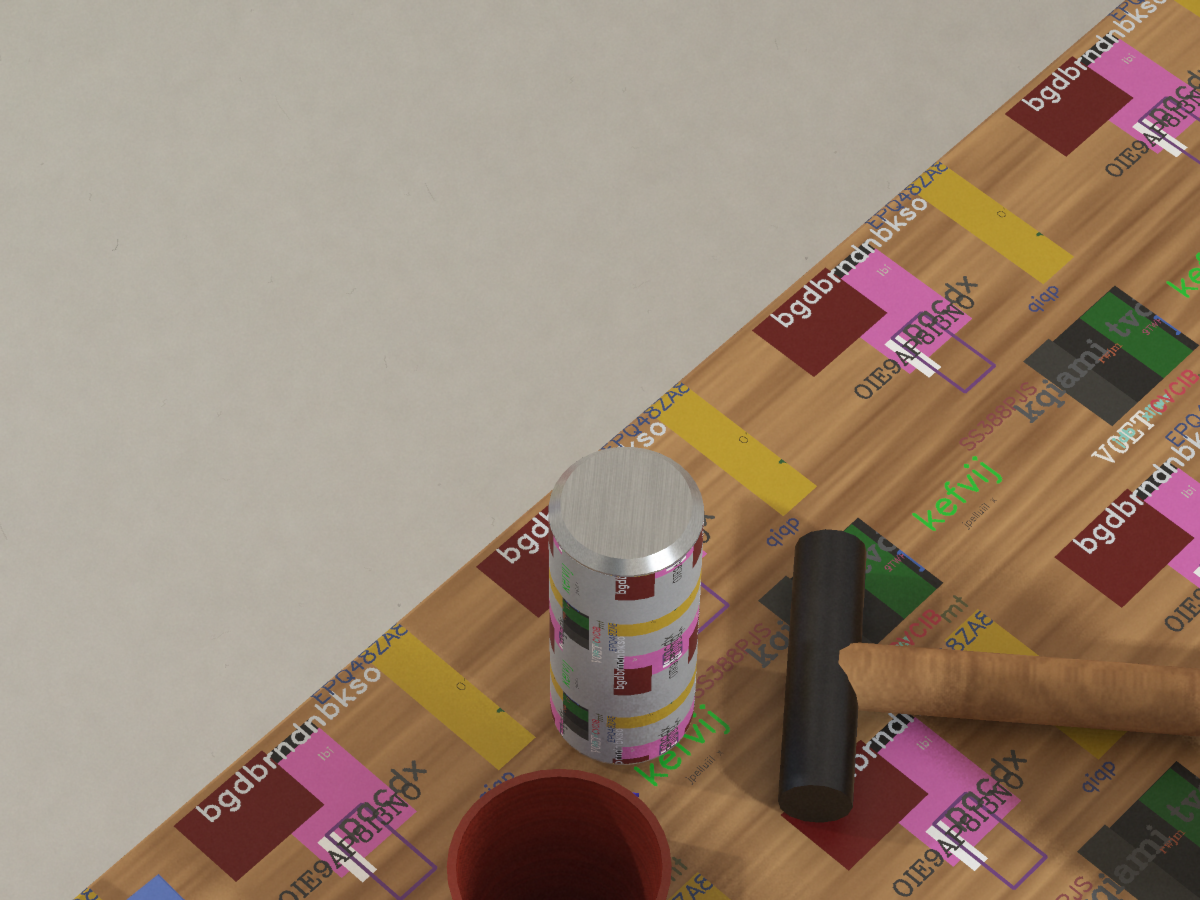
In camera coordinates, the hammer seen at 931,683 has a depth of 1.36m.
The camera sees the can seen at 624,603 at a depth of 1.28m.
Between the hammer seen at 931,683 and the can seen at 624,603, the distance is 0.15m.
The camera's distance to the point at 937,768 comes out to 1.37m.
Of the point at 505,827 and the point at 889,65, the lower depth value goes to the point at 505,827.
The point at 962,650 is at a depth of 1.38m.
